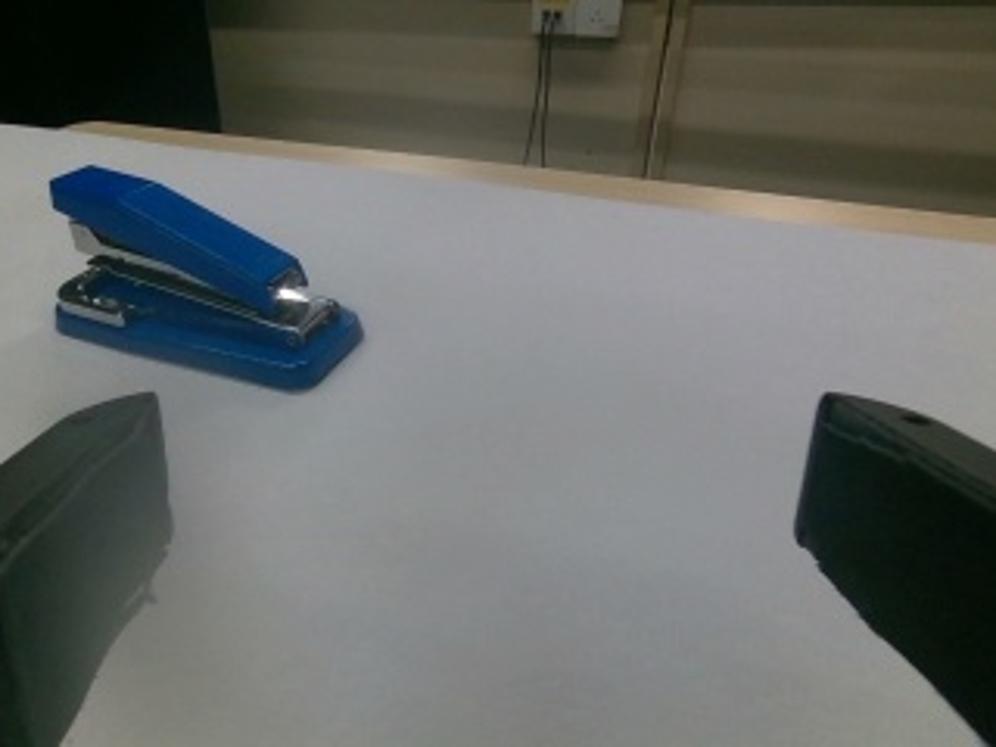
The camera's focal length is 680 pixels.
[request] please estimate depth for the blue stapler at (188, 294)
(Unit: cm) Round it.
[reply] 27 centimetres.
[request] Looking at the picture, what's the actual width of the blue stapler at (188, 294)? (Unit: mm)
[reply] 60 millimetres.
